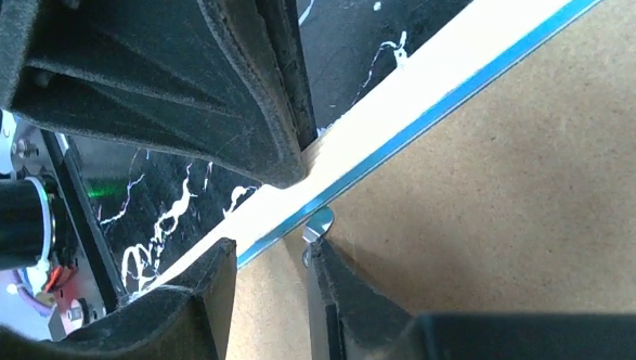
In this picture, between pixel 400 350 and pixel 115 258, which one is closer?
pixel 400 350

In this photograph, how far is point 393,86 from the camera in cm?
12.7

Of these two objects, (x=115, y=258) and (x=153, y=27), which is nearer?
(x=153, y=27)

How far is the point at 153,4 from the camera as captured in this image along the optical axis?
92 mm

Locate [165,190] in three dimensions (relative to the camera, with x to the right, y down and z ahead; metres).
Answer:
(-0.078, 0.005, 0.235)

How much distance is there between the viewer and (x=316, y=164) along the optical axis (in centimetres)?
14.2

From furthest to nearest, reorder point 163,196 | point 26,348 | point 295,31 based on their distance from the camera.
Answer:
point 163,196 > point 295,31 > point 26,348

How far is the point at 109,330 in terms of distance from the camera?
72 mm

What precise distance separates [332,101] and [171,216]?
0.11m

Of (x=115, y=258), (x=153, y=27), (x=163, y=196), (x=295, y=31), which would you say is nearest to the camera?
(x=153, y=27)

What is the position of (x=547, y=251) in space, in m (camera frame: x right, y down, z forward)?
(0.053, 0.016, 0.110)

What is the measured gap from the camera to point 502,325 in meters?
0.03

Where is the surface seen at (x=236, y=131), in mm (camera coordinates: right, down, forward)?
(-21, -13, 122)

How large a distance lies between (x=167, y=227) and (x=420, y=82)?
0.519 feet

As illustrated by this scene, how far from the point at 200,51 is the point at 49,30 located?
30mm

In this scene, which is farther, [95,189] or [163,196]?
[95,189]

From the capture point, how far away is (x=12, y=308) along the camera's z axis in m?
0.42

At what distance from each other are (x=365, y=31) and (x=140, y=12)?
0.08m

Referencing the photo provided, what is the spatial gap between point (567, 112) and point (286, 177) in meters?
0.07

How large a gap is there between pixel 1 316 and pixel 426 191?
485 mm

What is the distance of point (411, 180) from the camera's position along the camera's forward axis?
0.438 ft

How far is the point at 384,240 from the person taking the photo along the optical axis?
14.0cm

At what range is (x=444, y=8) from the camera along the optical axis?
134 millimetres
